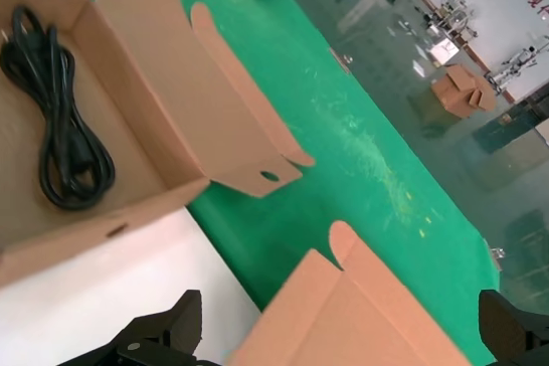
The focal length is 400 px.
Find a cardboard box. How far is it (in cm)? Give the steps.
Location: (465, 93)
Opposite edges: (445, 74), (481, 110)
Size in pixels = sqrt((481 - 445)**2 + (110 - 74)**2) = 51 px
Actual size ~ 49.0 cm
Depth = focal length * actual size / size in pixels = 400 * 49.0 / 51 = 384.3 cm
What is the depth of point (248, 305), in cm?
38.9
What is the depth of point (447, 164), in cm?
324.8
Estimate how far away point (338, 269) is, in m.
0.388
